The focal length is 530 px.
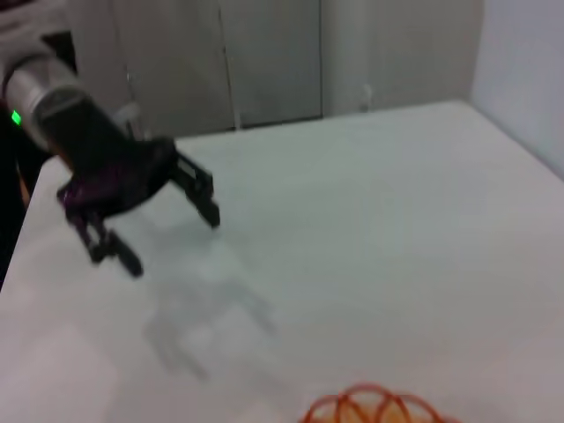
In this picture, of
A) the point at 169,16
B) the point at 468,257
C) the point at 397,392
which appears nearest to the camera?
the point at 397,392

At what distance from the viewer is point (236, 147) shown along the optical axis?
2.362ft

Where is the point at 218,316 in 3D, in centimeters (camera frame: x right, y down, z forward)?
(-6.1, 9.2, 47.2)

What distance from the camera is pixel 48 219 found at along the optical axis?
61.3cm

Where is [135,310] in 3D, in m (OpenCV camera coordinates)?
(-0.139, 0.089, 0.488)

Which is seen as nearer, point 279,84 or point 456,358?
point 456,358

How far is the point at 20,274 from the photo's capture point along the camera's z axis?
0.539m

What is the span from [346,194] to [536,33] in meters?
0.311

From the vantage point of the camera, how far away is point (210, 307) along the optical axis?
482 millimetres

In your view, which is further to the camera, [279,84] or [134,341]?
[279,84]

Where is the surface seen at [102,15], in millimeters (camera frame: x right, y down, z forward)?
(-457, -488, 1330)

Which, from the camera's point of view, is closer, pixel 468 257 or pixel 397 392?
pixel 397 392

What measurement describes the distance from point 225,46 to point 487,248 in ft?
3.634

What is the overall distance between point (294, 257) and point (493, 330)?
191 mm

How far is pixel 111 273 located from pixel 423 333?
11.89 inches

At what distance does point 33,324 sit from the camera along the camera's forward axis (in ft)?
1.580

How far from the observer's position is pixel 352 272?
0.509 metres

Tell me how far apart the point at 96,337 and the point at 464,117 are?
57.1 cm

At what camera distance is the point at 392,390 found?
404mm

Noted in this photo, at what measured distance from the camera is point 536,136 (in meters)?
0.687

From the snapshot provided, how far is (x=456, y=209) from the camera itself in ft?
1.919

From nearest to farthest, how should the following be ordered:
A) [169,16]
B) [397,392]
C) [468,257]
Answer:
[397,392], [468,257], [169,16]

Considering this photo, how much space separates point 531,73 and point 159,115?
1073 millimetres
